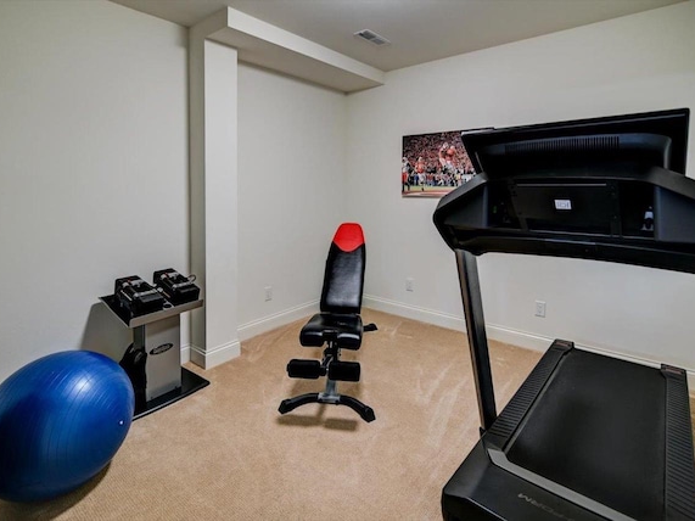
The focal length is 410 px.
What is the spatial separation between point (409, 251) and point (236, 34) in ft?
7.86

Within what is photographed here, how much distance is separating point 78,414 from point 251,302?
6.51 feet

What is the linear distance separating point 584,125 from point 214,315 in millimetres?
2667

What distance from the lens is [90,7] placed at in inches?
94.4

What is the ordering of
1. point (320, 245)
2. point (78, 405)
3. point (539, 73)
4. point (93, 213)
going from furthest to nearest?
1. point (320, 245)
2. point (539, 73)
3. point (93, 213)
4. point (78, 405)

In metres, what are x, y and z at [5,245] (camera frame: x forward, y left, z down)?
(2.20, 1.86, -0.08)

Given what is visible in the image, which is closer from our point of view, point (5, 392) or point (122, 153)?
point (5, 392)

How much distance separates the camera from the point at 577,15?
273 cm

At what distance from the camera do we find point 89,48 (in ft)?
7.93

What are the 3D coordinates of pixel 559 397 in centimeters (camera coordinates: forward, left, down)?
(208, -107, 69)

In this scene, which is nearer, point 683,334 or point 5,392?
point 5,392

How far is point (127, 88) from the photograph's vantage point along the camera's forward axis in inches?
103

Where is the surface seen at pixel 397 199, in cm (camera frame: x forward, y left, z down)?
(410, -50, -62)

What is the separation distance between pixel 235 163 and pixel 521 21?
225 centimetres

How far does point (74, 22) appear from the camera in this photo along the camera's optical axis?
2342 mm

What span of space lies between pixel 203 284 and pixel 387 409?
1.58 meters

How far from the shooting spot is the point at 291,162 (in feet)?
12.7

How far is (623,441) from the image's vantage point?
1713 millimetres

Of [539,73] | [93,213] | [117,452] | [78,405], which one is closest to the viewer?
[78,405]

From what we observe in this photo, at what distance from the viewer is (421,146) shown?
12.6 ft

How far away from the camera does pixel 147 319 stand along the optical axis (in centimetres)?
238

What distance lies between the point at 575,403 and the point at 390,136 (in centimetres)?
292

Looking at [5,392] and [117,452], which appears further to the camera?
[117,452]
